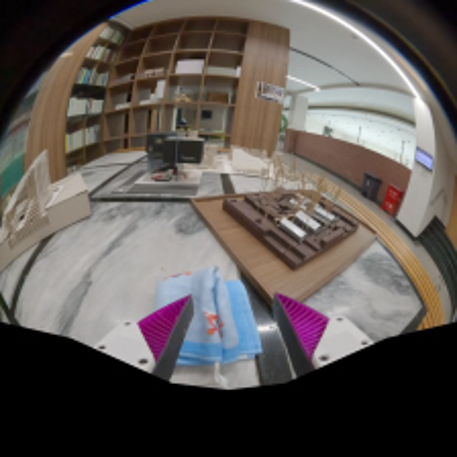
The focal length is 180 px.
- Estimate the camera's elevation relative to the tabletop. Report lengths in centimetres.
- It's 25.2 centimetres up.
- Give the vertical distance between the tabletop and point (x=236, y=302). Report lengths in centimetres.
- Its height is 1.6 centimetres.
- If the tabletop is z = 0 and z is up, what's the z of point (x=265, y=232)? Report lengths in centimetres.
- It's 3.0 centimetres up.
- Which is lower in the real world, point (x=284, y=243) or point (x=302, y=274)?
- Point (x=302, y=274) is lower.
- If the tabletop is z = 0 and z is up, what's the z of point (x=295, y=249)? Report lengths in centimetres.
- It's 3.1 centimetres up.
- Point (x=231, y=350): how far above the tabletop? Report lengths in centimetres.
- It's 2.5 centimetres up.
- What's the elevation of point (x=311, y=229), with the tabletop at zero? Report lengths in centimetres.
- Its height is 4.1 centimetres.
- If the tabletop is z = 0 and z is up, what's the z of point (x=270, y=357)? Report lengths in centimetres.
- Its height is 0.0 centimetres.
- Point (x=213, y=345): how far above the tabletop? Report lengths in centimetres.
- It's 5.3 centimetres up.
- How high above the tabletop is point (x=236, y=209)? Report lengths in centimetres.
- It's 3.5 centimetres up.
